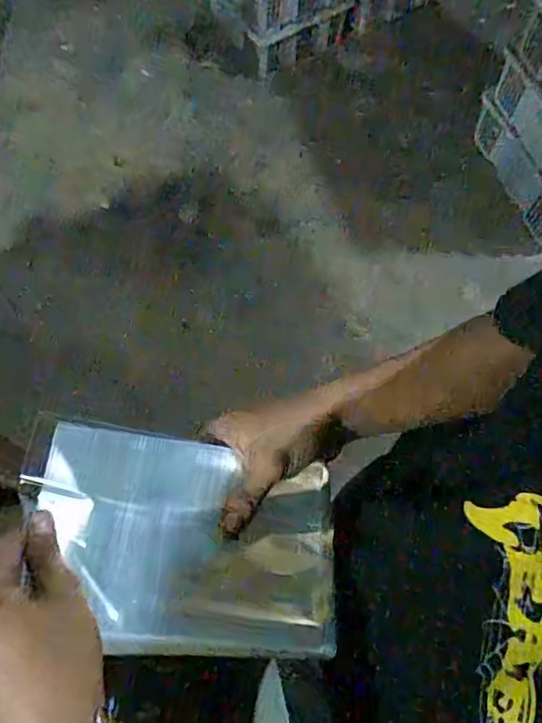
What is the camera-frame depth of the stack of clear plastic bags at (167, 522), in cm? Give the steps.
Edge pixels: (17, 480), (329, 480)
Real size across the line of sight: about 19.5 cm
Size in the image = 329 - 17 = 312 px
Focal length: about 580 px
Depth = focal length * real size / size in the image = 580 * 19.5 / 312 = 36.2 cm
